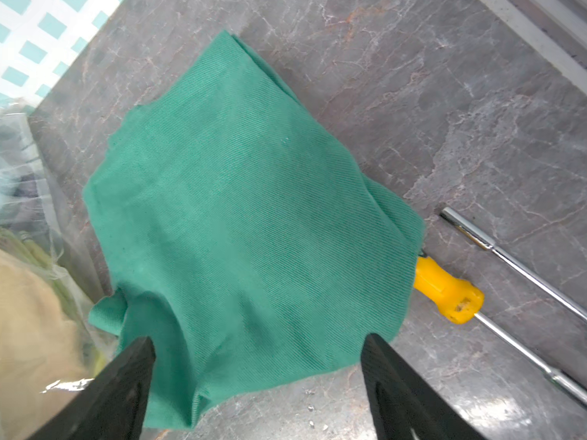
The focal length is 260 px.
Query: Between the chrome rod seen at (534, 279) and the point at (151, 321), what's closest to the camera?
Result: the chrome rod seen at (534, 279)
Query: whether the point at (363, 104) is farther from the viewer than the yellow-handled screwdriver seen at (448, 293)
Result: yes
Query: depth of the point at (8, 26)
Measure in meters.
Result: roughly 0.339 meters
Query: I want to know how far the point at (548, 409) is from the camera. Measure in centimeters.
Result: roughly 17.9 centimeters
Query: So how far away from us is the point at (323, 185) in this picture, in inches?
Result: roughly 7.5 inches
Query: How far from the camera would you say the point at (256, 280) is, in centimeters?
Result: roughly 19.8 centimeters
